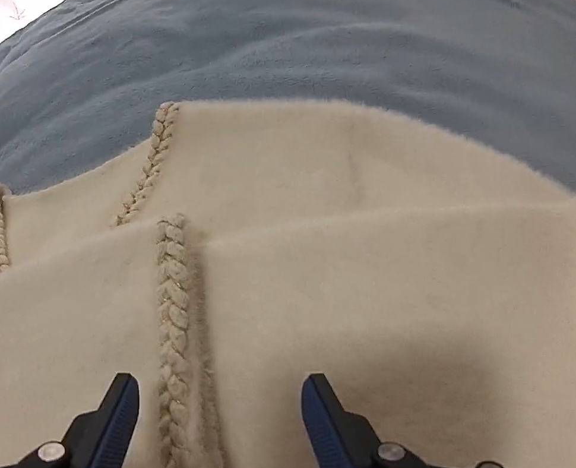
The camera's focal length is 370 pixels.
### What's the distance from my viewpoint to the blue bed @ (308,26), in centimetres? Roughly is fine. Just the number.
28

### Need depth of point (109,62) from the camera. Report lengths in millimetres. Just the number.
328

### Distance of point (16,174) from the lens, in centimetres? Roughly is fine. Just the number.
26

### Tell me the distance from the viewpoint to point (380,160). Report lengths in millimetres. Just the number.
182

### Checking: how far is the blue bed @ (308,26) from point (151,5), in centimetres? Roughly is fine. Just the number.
25

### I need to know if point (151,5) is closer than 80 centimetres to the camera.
Yep.

